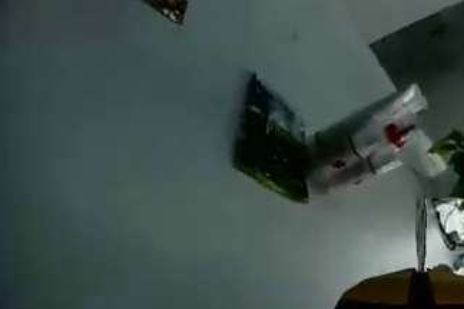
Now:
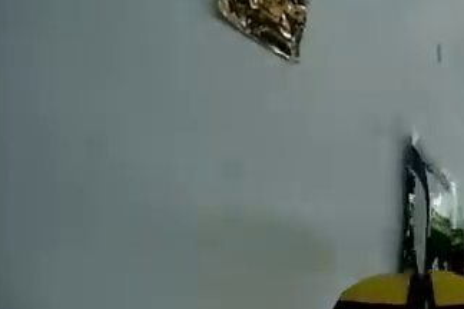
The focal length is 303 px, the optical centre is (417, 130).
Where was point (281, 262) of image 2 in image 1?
[164, 109]
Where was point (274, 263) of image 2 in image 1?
[160, 108]
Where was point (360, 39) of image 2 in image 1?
[221, 18]
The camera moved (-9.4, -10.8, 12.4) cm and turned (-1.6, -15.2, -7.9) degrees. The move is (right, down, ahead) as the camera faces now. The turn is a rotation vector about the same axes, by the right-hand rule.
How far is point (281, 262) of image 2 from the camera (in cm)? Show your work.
Same point in image 1: (164, 109)
Lens distortion: too large to triangulate
Estimated depth ~ 11.4 cm
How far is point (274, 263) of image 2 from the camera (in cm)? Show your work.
Same point in image 1: (160, 108)
Lens distortion: too large to triangulate
Estimated depth ~ 11.0 cm
